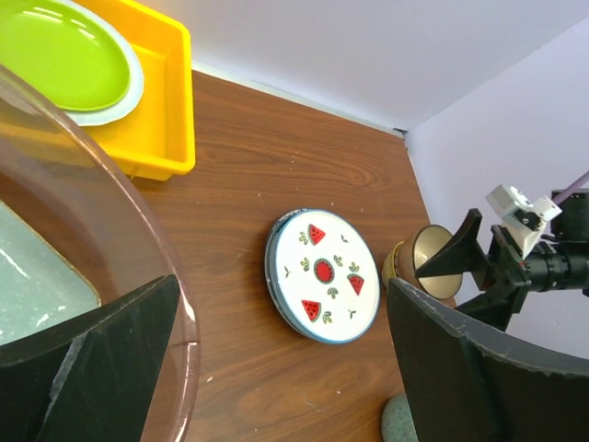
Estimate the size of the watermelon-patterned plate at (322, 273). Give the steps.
True span ≈ 20.5 cm
Edge pixels: (322, 210), (322, 341)
Span in the image = 341 − 210 = 131 px
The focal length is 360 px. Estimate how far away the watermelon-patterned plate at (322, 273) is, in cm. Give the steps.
Distance = focal length × true span / span in the image = 360 × 20.5 / 131 = 56.3 cm
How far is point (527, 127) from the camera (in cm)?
80.6
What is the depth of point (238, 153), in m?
0.587
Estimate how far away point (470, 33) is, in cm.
70.4
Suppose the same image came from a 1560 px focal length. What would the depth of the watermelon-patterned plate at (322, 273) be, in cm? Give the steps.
Distance = focal length × true span / span in the image = 1560 × 20.5 / 131 = 244.1 cm
